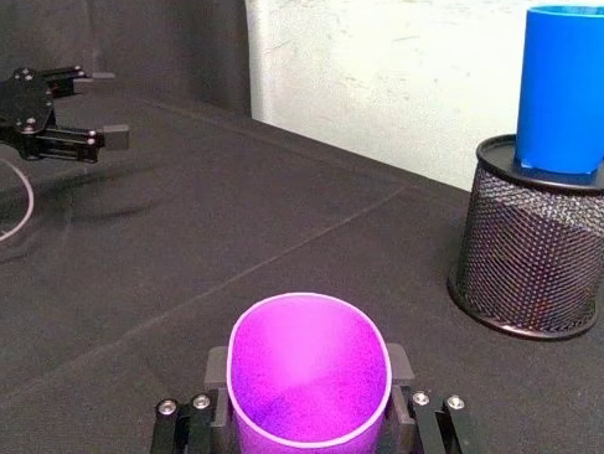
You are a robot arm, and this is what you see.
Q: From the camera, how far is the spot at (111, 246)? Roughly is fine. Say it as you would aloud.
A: thirty-eight centimetres
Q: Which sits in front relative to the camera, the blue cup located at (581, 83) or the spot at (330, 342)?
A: the spot at (330, 342)
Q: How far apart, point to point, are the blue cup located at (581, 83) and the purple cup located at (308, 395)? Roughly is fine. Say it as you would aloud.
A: twenty centimetres
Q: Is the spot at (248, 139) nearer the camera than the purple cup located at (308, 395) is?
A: no
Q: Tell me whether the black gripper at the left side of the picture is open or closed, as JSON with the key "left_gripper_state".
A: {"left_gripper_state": "open"}
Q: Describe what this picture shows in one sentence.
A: A gripper holds a bright magenta-purple cup over a dark cloth-covered surface, with a blue cup resting on a black mesh container to the right and another black robotic gripper at the left.
